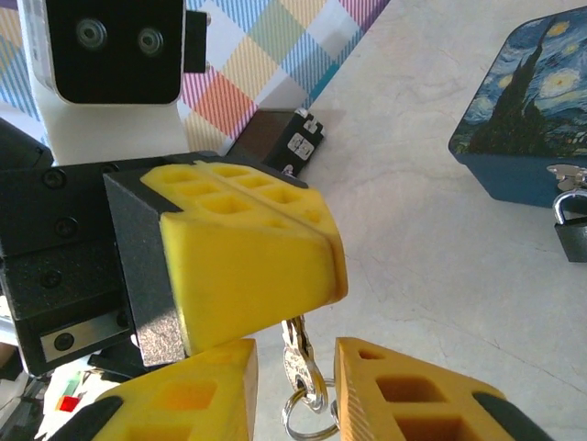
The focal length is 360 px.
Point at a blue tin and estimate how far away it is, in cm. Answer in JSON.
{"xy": [523, 110], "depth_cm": 25.0}
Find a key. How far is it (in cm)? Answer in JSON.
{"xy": [295, 353], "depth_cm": 9.3}
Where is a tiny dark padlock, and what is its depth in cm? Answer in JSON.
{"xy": [570, 232], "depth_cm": 23.6}
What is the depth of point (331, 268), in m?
0.079
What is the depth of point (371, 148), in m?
0.487
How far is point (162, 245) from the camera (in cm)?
8.1
